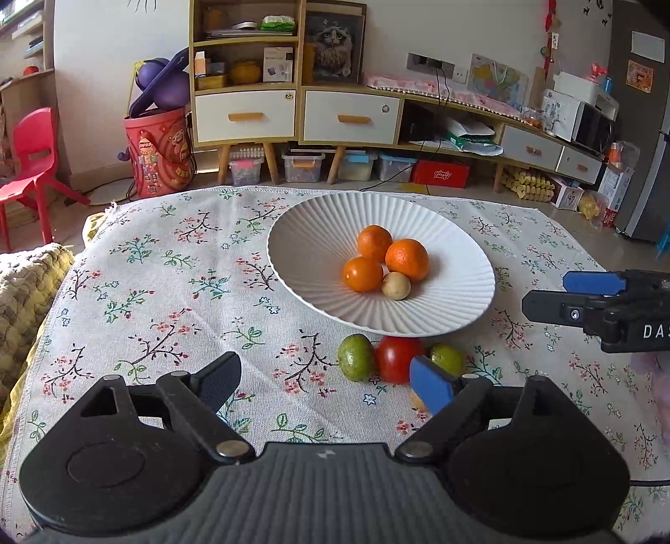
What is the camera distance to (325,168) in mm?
1195

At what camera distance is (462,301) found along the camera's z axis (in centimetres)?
23.9

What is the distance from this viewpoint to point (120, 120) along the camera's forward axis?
100.8 centimetres

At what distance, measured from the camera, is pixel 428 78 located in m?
1.11

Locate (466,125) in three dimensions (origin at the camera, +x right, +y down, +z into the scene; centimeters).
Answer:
(62.7, -72.0, 115.6)

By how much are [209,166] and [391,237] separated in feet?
3.64

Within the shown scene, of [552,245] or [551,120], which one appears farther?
[551,120]

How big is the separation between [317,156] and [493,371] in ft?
3.59

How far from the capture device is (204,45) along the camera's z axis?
73.9 cm

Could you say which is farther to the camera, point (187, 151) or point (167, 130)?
point (187, 151)

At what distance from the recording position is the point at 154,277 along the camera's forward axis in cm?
26.5

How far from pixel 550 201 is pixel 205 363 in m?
1.91

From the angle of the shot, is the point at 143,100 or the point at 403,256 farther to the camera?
the point at 143,100

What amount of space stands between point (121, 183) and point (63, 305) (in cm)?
123.5

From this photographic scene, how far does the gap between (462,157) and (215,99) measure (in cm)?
108.5

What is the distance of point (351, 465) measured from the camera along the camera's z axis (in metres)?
0.05

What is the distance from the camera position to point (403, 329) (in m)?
0.20

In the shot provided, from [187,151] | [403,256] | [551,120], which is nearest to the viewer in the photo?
[403,256]

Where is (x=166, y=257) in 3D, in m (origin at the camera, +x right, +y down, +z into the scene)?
(-0.161, -0.029, 0.288)

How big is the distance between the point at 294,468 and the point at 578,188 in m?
2.06

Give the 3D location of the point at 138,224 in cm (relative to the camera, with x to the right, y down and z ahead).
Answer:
(-21.6, -7.2, 30.9)

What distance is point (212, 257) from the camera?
0.30 m

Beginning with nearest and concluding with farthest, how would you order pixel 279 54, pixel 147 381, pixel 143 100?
pixel 147 381 < pixel 143 100 < pixel 279 54
